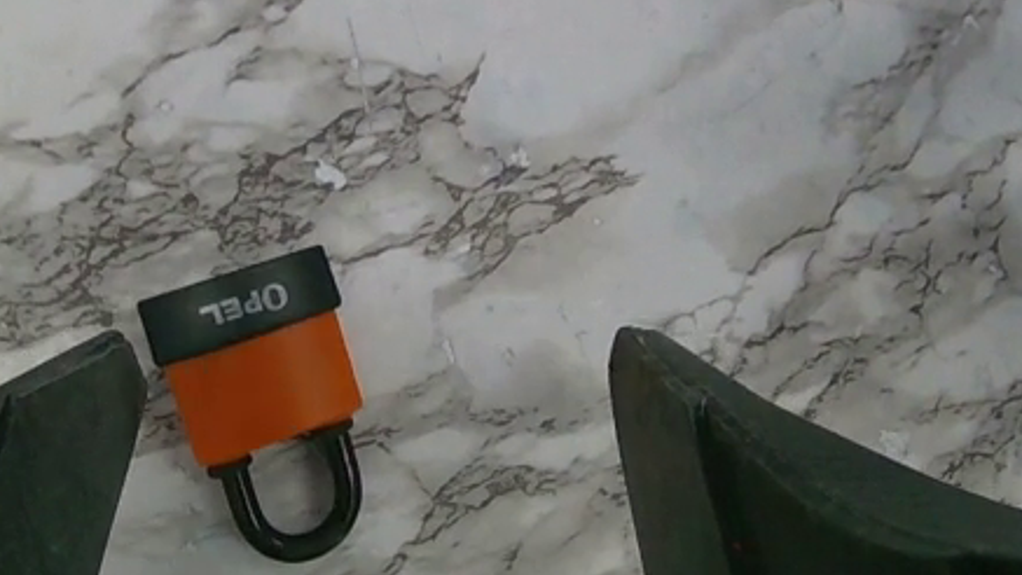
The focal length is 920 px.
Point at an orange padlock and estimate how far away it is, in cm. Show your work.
Pixel: (246, 342)
Edge pixels: (229, 274), (322, 552)
Apparent size = sqrt((322 - 229)^2 + (552 - 274)^2) = 293 px
Physical size ≈ 7.1 cm
Depth = focal length * physical size / apparent size = 920 * 7.1 / 293 = 22.3 cm
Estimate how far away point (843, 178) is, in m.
0.29
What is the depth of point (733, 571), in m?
0.10
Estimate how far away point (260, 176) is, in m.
0.24
